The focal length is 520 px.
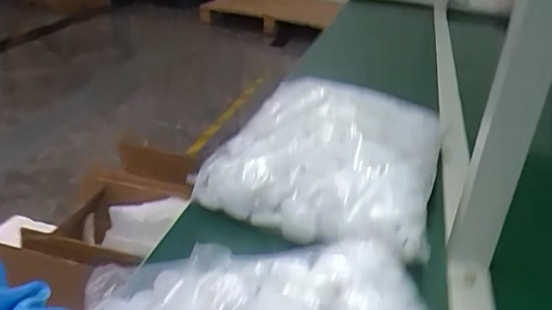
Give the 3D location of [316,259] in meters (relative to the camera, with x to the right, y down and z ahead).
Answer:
(0.037, 0.095, 0.477)

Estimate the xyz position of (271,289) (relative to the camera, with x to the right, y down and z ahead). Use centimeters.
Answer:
(-0.4, 11.2, 43.5)

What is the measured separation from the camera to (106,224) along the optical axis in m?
1.03

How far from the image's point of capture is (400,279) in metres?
0.47

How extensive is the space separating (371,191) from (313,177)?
63 millimetres

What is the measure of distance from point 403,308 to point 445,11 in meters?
1.35

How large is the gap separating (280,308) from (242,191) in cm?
18.0

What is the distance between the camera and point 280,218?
566 millimetres

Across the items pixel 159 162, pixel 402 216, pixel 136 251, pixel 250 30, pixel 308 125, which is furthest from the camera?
pixel 250 30

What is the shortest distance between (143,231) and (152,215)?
0.109ft

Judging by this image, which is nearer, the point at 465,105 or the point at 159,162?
the point at 465,105

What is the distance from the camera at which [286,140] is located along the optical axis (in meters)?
0.59

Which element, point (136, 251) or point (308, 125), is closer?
point (308, 125)

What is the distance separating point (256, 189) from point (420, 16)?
3.283 feet

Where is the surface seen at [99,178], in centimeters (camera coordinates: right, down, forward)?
(-35.8, 4.8, 106.2)

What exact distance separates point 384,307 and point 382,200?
0.415 ft

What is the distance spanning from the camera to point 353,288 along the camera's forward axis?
45.4 cm

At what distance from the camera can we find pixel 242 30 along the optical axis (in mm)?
2608

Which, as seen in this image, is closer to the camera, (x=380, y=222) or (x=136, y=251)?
(x=380, y=222)

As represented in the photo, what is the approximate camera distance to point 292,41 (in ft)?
8.32

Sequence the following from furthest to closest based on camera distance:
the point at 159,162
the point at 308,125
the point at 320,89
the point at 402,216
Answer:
the point at 159,162, the point at 320,89, the point at 308,125, the point at 402,216

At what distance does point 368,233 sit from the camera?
1.752ft

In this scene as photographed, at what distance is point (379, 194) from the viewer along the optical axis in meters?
0.54
